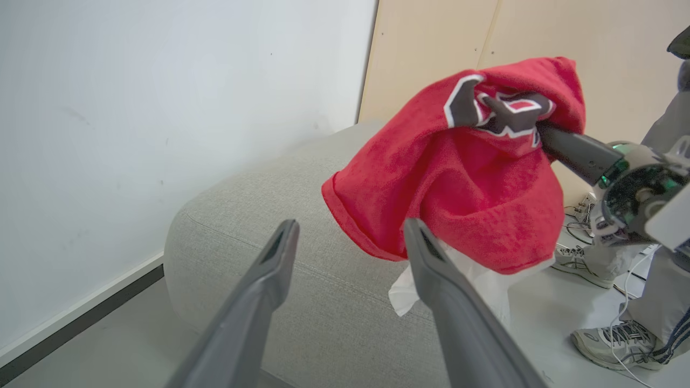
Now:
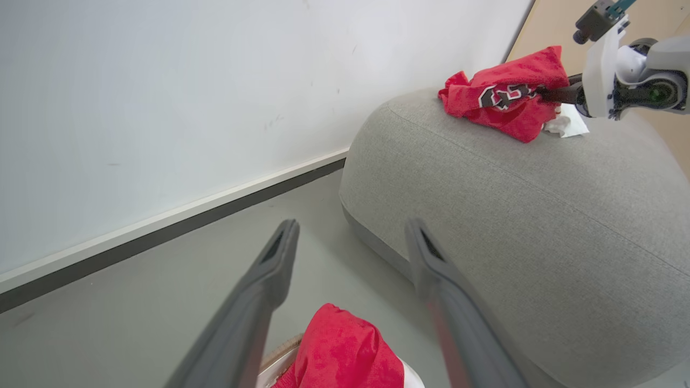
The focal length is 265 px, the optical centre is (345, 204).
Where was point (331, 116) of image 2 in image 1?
[161, 208]
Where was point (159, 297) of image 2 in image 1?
out of view
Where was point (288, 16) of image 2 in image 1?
[52, 134]
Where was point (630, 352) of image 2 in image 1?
out of view
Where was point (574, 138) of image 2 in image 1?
hidden
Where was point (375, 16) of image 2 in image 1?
[183, 106]
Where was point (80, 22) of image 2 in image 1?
out of view
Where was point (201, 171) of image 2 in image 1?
out of view
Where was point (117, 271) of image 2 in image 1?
out of view
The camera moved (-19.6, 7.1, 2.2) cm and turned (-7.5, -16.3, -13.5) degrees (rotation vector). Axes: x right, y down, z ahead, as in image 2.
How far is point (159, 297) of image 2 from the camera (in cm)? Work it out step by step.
Match in image 1: out of view, so can't triangulate
Depth by eye ≈ 44.9 cm
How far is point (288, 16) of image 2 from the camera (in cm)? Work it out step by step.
Match in image 1: (52, 134)
Lens distortion: too large to triangulate
Depth by eye ≈ 46.1 cm
